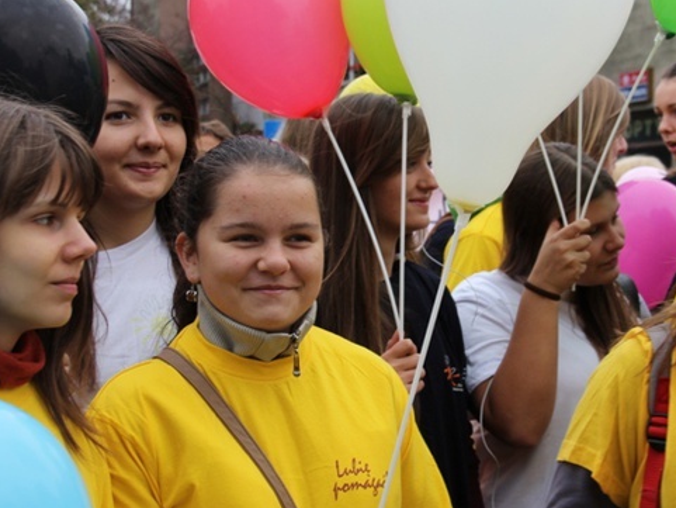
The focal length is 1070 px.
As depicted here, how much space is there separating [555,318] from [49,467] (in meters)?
1.79

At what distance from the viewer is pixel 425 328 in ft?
9.38

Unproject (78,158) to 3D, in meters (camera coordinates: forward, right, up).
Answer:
(1.86, -0.44, 0.16)

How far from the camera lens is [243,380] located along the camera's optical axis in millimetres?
2119

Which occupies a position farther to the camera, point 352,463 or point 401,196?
point 401,196

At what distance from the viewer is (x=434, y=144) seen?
6.95ft

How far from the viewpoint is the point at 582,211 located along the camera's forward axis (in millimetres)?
2956

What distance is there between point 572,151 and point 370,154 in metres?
0.77

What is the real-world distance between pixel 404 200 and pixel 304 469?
2.59ft

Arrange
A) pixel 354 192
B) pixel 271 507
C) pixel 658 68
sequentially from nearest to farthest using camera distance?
pixel 271 507, pixel 354 192, pixel 658 68

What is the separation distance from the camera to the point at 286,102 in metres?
2.75

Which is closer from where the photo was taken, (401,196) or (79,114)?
(79,114)

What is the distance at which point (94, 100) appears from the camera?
2.24m

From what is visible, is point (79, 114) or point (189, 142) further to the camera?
point (189, 142)

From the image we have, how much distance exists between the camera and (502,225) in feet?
12.0

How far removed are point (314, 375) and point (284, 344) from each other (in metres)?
0.12

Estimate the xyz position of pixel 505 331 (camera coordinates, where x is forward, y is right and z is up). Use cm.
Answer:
(309, 48, -22)

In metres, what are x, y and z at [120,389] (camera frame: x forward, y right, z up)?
(2.04, -0.41, -0.25)

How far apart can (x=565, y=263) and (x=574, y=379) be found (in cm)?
38

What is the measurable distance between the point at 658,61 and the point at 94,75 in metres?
15.6

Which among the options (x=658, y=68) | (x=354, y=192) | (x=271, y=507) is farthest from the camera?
(x=658, y=68)

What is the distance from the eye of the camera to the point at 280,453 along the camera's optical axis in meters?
2.06

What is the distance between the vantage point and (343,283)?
2.78 meters
